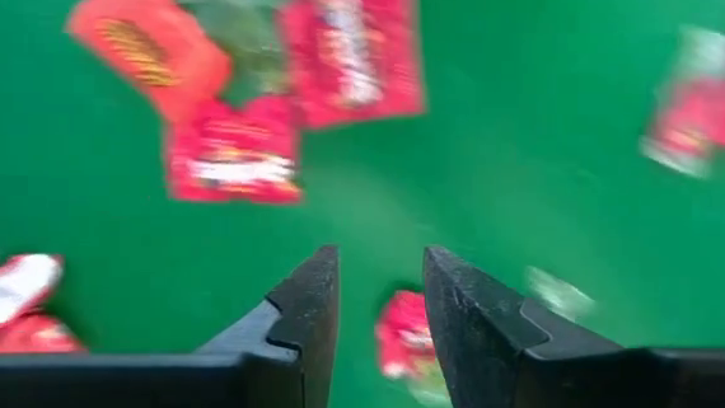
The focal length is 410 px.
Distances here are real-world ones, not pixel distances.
**Calculate the distance from the point at x=330, y=315 to the point at x=447, y=397.**
25.3 cm.

**Estimate the camera's range to the point at x=82, y=85.**
24.9 cm.

**So how far away from us is the point at x=447, y=397 in this picture?**
30.1 cm.

